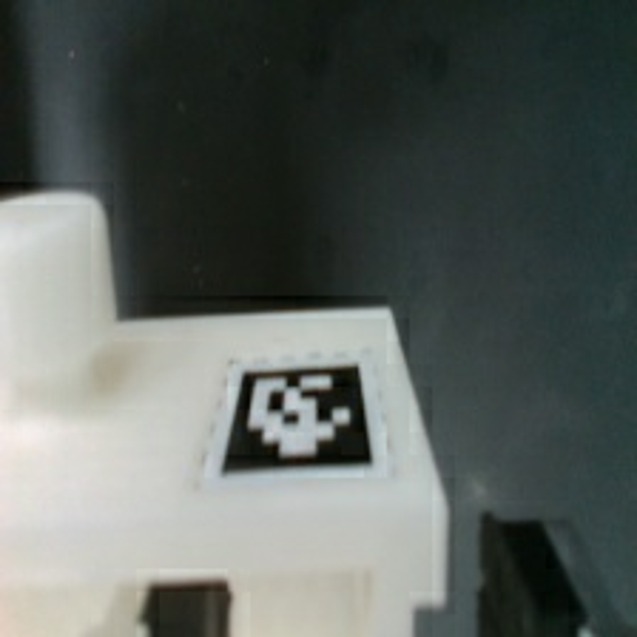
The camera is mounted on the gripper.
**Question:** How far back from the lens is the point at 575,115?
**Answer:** Approximately 13.4 cm.

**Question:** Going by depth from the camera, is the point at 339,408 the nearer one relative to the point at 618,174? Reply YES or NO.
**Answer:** YES.

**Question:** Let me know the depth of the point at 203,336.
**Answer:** It's roughly 8.7 cm from the lens.

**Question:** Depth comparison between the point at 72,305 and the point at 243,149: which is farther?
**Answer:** That's the point at 243,149.

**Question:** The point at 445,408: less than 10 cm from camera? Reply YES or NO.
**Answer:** NO.

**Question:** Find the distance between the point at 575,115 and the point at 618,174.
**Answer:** Somewhere around 1.8 cm.

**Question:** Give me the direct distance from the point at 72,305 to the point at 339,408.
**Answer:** I get 3.9 cm.

